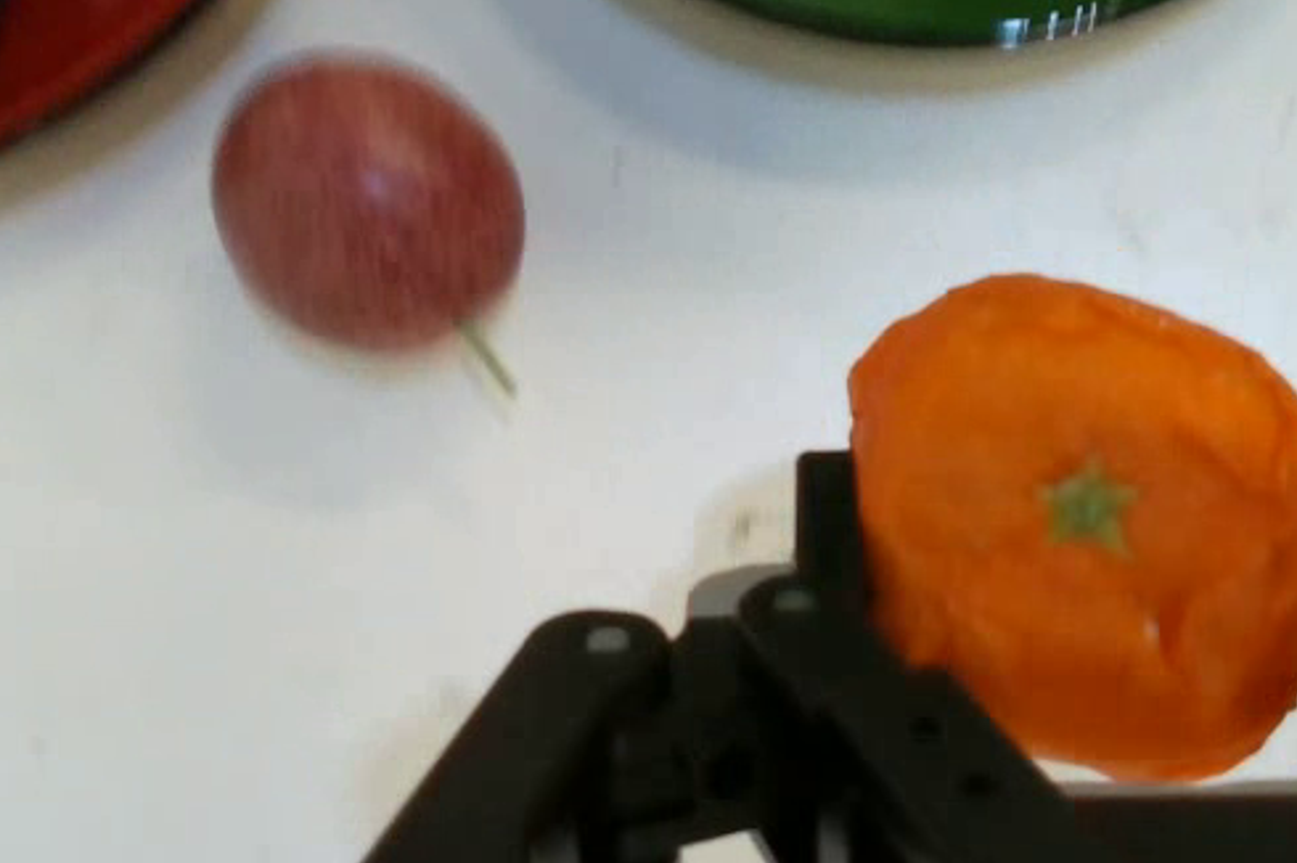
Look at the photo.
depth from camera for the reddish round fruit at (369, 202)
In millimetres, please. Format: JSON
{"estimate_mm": 309}
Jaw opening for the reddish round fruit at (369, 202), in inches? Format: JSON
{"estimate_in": 2.5}
